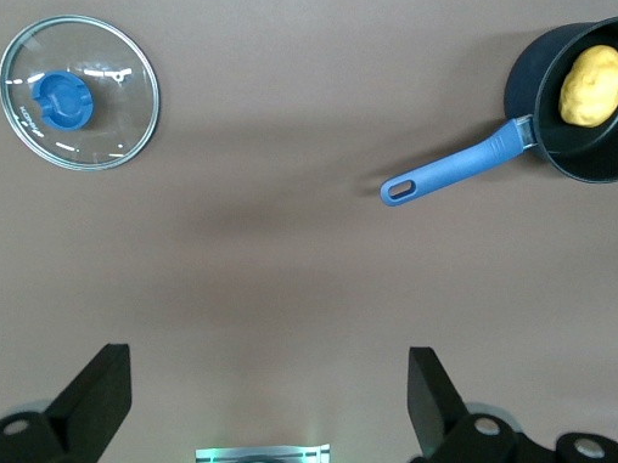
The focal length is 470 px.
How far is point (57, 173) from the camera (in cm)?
54.9
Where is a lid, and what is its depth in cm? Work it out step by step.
Position in the image: (77, 85)
Edges: (0, 92), (157, 92)
Size in the image = 157 − 0 = 157 px
Actual size ≈ 16.9 cm
Depth = focal length × actual size ÷ size in the image = 470 × 16.9 ÷ 157 = 50.6 cm
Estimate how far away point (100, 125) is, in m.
0.532
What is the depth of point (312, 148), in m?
0.555
